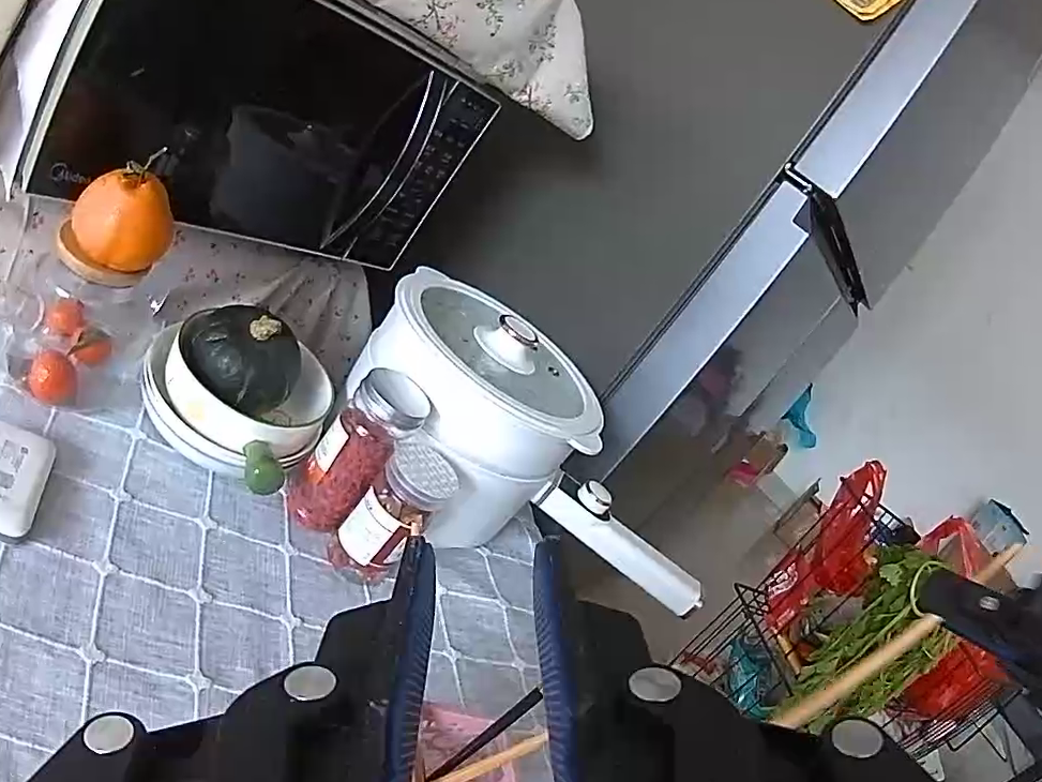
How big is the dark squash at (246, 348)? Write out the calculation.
Physical size ≈ 8.2 cm
Opposite edges: (206, 389), (278, 317)
Apparent size = √((278 - 206)² + (389 - 317)²) = 102 px
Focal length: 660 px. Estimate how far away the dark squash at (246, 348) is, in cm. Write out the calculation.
Distance from the camera = focal length × physical size / apparent size = 660 × 8.2 / 102 = 53.1 cm
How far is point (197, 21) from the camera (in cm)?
42.0
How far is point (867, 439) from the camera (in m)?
2.531
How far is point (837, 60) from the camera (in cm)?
62.6
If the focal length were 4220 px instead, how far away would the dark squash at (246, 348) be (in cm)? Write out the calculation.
Distance from the camera = focal length × physical size / apparent size = 4220 × 8.2 / 102 = 339.3 cm
